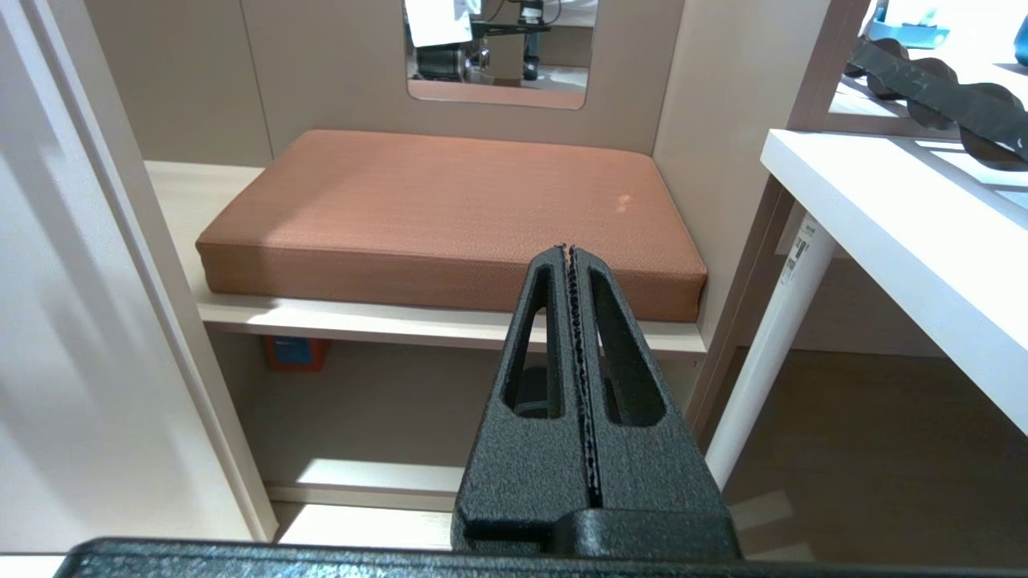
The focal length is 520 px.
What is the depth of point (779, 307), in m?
0.559
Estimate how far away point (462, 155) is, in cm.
93.4
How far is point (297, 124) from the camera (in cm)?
101.9
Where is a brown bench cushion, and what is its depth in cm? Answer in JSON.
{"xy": [401, 219], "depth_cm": 72.7}
